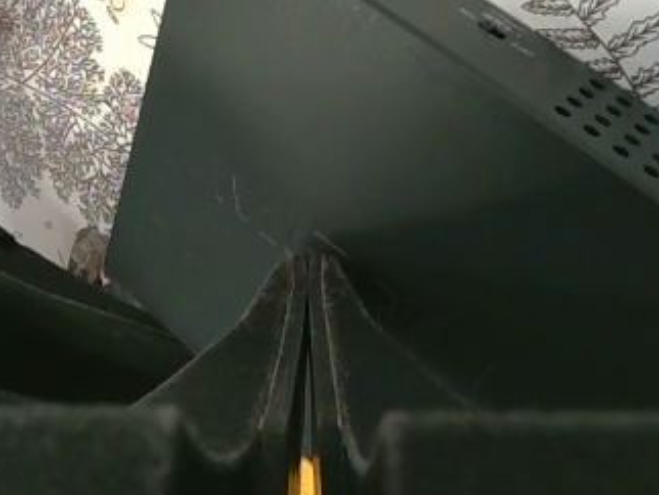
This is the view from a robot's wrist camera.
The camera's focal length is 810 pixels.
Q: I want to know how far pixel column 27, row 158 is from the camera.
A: I'd say 244 millimetres.
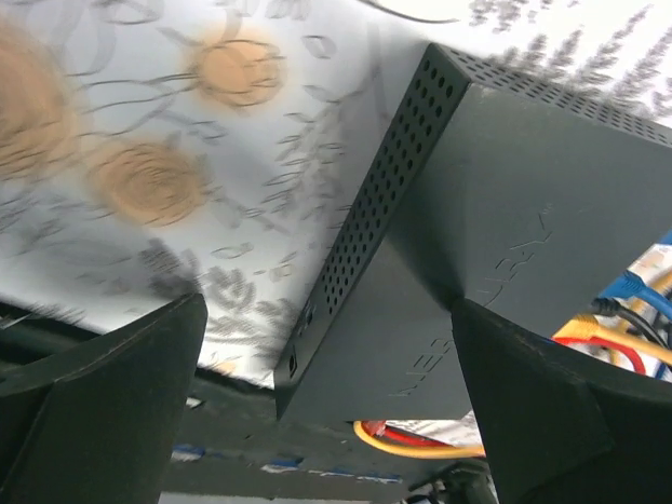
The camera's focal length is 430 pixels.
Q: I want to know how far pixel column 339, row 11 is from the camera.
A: I'd say 96 millimetres.
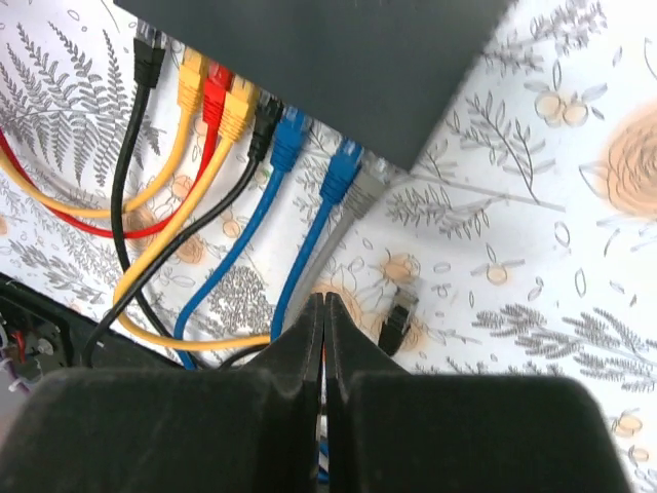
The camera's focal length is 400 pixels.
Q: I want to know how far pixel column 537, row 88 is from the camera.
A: I'd say 154 millimetres.
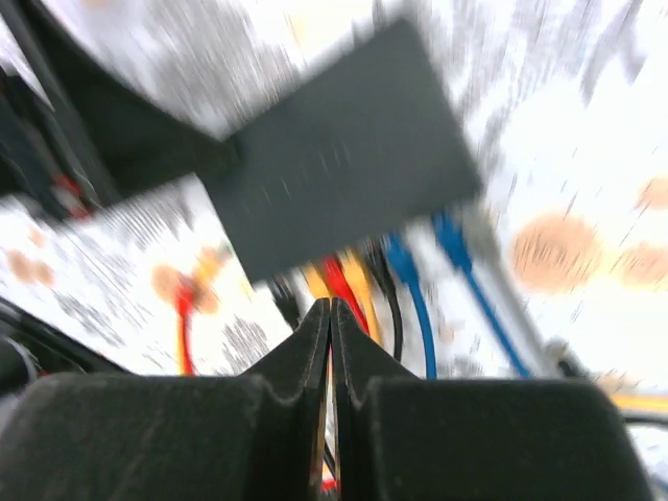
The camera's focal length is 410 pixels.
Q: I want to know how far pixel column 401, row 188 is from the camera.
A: I'd say 214 millimetres.
